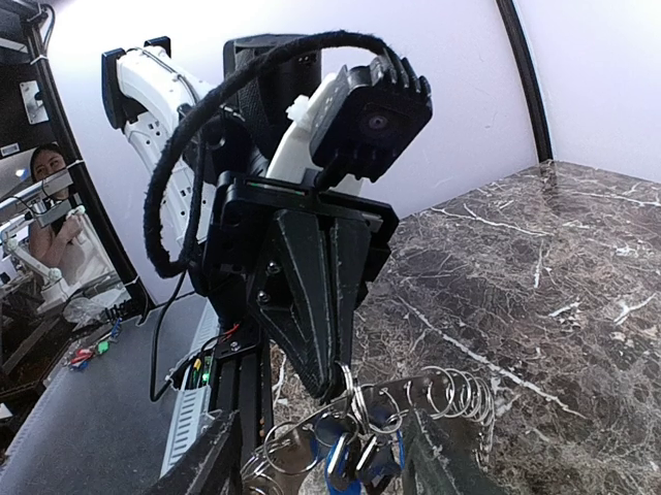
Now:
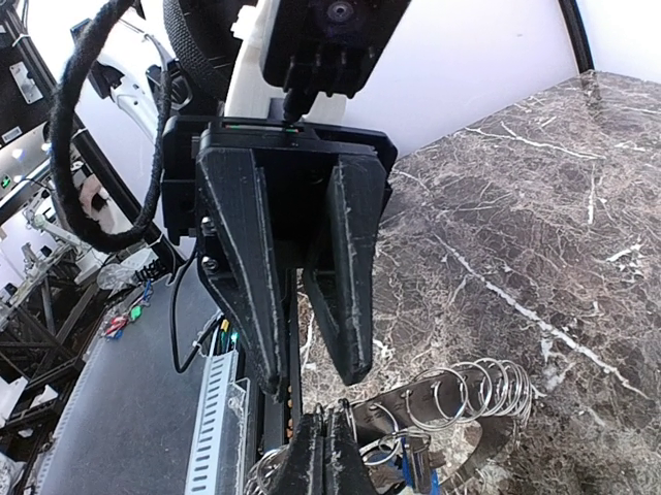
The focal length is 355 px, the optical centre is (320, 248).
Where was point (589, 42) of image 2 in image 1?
[549, 135]
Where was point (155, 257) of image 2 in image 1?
[127, 297]
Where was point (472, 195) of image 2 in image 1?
[433, 265]
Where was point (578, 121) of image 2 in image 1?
[533, 204]
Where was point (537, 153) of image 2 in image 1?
[493, 231]
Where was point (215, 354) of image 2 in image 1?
[187, 388]
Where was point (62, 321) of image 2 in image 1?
[10, 353]
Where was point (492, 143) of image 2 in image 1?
[454, 222]
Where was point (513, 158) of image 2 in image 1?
[472, 235]
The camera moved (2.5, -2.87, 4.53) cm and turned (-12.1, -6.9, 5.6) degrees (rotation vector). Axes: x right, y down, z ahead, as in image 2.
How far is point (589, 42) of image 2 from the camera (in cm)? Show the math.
Same point in image 1: (549, 135)
Lens distortion: too large to triangulate
Depth ≈ 51.9 cm
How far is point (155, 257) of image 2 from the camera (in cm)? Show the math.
Same point in image 1: (127, 297)
Lens distortion: too large to triangulate
Depth ≈ 80.7 cm
